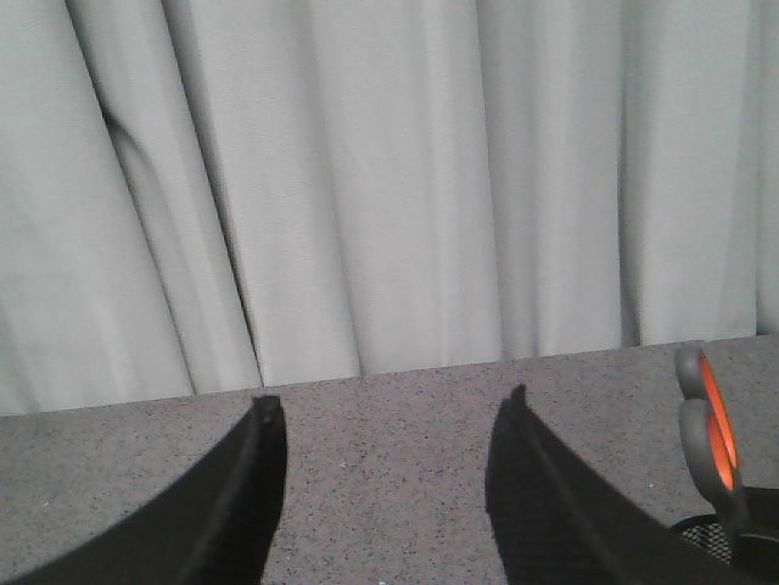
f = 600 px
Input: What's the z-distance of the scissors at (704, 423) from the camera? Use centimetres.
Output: About 27.3 centimetres.
